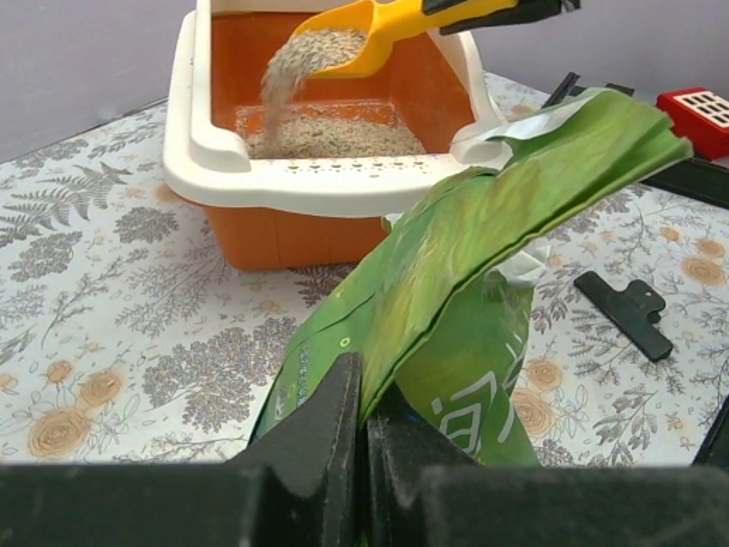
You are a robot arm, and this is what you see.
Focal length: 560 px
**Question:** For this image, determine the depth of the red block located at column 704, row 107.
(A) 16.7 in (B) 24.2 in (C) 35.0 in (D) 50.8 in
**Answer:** B

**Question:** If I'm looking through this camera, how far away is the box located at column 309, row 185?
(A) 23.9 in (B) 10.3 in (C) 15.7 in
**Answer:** C

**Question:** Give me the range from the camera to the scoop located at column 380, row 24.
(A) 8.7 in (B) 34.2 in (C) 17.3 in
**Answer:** C

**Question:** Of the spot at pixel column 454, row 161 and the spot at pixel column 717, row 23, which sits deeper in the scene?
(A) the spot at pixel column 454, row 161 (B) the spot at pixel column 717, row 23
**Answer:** B

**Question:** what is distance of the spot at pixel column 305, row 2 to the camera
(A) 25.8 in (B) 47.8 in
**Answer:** A

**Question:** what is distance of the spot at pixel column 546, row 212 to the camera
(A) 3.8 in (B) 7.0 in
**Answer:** A

